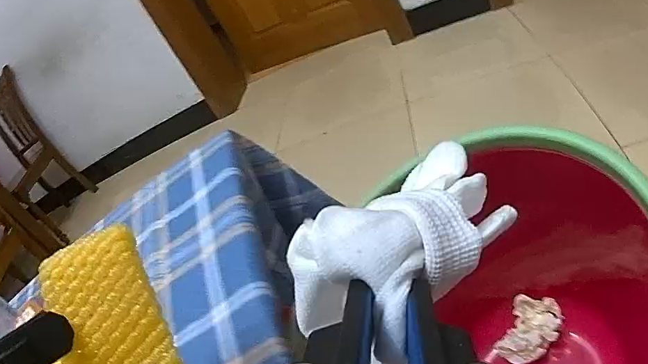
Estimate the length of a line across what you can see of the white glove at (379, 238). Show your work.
Physical size ≈ 4.1 cm
Opposite edges: (339, 207), (448, 290)
Size in the image = √((448 − 339)² + (290 − 207)²) = 137 px
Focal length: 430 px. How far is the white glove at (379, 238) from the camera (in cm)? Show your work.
Depth = focal length × physical size ÷ size in the image = 430 × 4.1 ÷ 137 = 12.9 cm
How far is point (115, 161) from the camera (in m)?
2.047
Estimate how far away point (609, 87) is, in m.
1.071
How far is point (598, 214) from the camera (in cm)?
26.6
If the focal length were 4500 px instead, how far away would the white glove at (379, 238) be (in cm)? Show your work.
Depth = focal length × physical size ÷ size in the image = 4500 × 4.1 ÷ 137 = 134.7 cm
